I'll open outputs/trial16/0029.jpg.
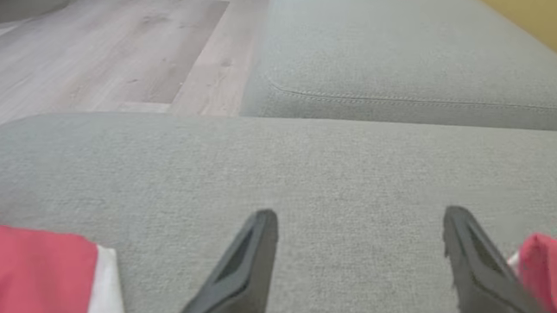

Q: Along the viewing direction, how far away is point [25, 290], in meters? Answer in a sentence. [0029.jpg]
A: From where the picture was taken, point [25, 290] is about 0.197 meters away.
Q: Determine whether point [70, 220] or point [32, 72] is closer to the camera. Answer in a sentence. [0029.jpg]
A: Between point [70, 220] and point [32, 72], the one that comes first in depth is point [70, 220].
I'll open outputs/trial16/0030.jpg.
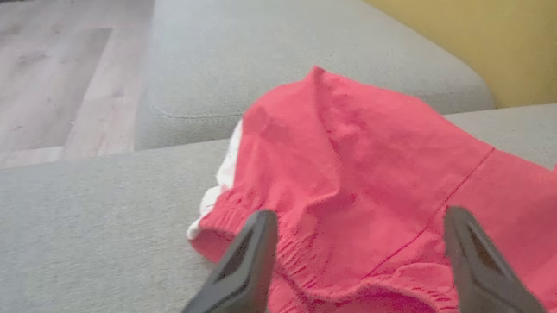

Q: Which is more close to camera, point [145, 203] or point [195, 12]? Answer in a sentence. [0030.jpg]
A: Of point [195, 12] and point [145, 203], the one nearer the lens is point [145, 203].
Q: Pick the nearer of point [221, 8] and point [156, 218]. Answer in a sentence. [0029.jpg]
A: In the depth comparison of point [221, 8] and point [156, 218], the closer one is point [156, 218].
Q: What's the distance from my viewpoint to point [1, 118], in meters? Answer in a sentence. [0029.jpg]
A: From the lens, point [1, 118] is about 1.199 meters away.
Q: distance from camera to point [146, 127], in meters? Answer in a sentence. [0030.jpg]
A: From where the picture was taken, point [146, 127] is about 0.621 meters away.
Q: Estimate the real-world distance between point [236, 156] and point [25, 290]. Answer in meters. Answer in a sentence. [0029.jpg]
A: Between point [236, 156] and point [25, 290], the distance is 0.177 meters.
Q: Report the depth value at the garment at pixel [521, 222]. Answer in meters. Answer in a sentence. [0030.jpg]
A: The estimated depth of the garment at pixel [521, 222] from the camera is 0.216 meters.
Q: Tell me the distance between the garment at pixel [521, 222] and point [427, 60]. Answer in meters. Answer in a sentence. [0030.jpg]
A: The distance from the garment at pixel [521, 222] to point [427, 60] is 0.541 meters.
